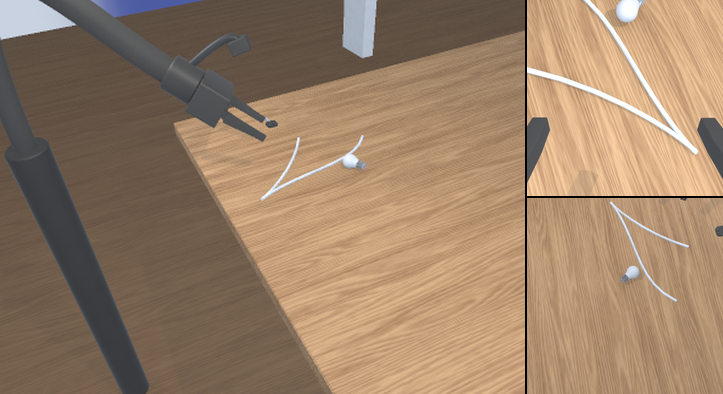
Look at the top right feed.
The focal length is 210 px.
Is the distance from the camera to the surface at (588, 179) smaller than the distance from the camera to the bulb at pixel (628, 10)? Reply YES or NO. YES
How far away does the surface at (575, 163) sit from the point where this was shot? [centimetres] 19.6 cm
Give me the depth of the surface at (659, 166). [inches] 8.6 in
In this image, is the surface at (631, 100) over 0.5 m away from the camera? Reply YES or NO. NO
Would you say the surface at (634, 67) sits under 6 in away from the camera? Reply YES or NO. NO
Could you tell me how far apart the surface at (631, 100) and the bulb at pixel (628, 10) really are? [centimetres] 10.6 cm
